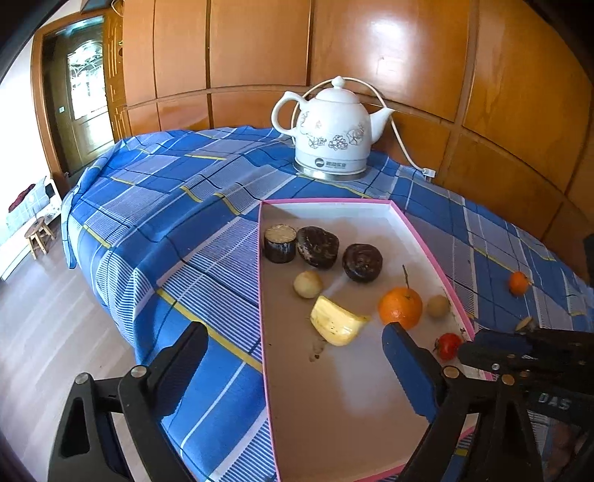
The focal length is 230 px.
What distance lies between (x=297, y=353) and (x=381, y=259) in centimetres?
12.6

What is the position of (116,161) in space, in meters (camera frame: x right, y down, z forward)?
(-0.575, -0.312, 0.514)

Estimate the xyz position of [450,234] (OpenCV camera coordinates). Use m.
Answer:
(0.258, -0.041, 0.315)

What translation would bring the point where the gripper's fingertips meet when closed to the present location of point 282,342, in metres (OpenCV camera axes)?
(-0.010, 0.036, 0.053)

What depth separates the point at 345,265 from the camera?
0.749 ft

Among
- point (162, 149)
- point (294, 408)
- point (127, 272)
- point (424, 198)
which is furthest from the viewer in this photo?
point (162, 149)

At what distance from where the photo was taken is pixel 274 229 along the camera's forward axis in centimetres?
24.8

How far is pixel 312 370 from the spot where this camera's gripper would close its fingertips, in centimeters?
6.7

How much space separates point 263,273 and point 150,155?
1.963ft

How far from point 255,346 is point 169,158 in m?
0.558

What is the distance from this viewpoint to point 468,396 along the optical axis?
4.9 cm

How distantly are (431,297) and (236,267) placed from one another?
21.0 cm

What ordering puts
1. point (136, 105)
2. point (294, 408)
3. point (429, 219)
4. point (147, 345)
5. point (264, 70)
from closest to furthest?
point (294, 408) → point (147, 345) → point (429, 219) → point (264, 70) → point (136, 105)

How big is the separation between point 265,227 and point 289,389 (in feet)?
0.629

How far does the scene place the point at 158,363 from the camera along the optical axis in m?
0.069

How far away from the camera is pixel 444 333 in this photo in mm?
187

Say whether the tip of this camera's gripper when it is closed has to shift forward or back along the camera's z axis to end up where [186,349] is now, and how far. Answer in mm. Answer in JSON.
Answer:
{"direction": "back", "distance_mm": 48}

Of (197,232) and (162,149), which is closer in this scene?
(197,232)

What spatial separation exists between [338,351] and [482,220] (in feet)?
1.449

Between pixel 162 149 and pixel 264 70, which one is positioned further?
pixel 162 149

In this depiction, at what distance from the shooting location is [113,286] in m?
0.218

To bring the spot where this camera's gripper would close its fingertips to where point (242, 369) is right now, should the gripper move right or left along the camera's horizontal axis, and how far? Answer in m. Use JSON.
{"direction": "left", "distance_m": 0.042}

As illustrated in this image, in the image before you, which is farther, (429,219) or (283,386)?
(429,219)

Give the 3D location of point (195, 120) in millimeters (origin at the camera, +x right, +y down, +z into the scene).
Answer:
(-386, -535, 705)

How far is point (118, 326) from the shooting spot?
0.759ft

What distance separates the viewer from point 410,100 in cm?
38.4

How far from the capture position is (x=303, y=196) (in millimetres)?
352
